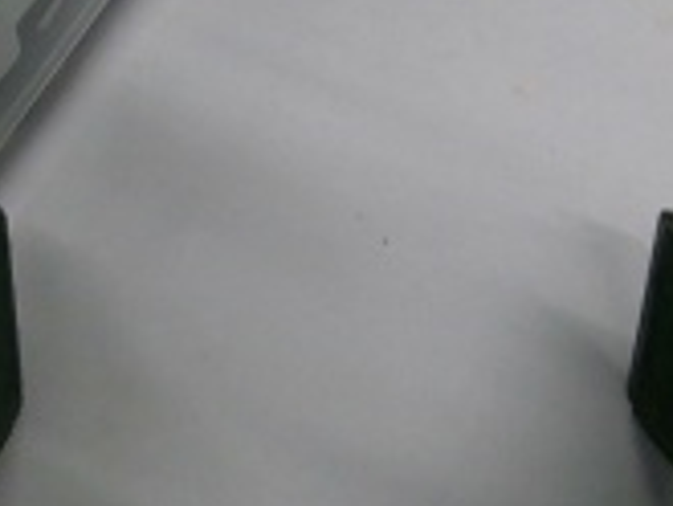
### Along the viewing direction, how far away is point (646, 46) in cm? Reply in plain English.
Roughly 13.2 cm.

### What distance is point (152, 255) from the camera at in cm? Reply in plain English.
The depth is 10.9 cm.

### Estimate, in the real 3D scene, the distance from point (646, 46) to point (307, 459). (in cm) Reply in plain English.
I'd say 7.8 cm.

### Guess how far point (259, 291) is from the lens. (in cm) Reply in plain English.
The camera is 10.9 cm from point (259, 291).

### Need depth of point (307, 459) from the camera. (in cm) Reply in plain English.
It's about 10.1 cm away.

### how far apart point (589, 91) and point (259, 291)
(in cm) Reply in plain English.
That's roughly 5.6 cm.

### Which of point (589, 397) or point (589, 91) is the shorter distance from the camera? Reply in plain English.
Point (589, 397) is closer.

